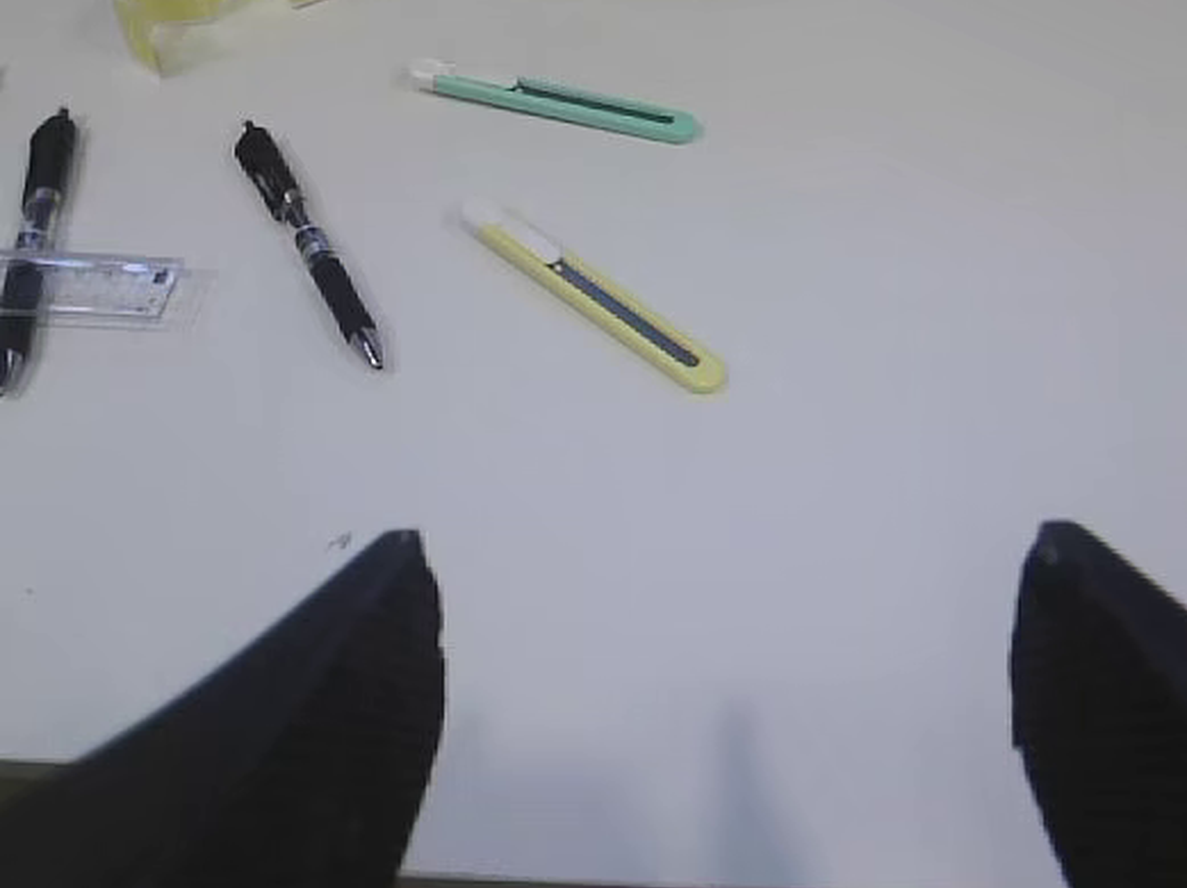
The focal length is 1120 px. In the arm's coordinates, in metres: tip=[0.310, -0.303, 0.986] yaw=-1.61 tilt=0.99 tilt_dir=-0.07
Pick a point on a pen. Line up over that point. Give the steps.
Pen: pixel (260, 160)
Spot straight below the gripper: (678, 849)
Error right in the image ~ -0.169 m
Error up in the image ~ 0.260 m
Image right, in the arm's axes = (cos(yaw), sin(yaw)) = (cos(-1.61), sin(-1.61)) = (-0.039, -0.999)
Image up, in the arm's axes = (-sin(yaw), cos(yaw)) = (0.999, -0.039)
Move = error right * image right + error up * image up = -0.169 * (-0.039, -0.999) + 0.260 * (0.999, -0.039) = (0.266, 0.159) m
Goal = tip + move = (0.310, -0.303) + (0.266, 0.159) = (0.576, -0.144) m
Length of the move = sqrt(0.266**2 + 0.159**2) = 0.310 m
Lined up to begin with (within 0.02 m)? 0.310 >= 0.02, so no
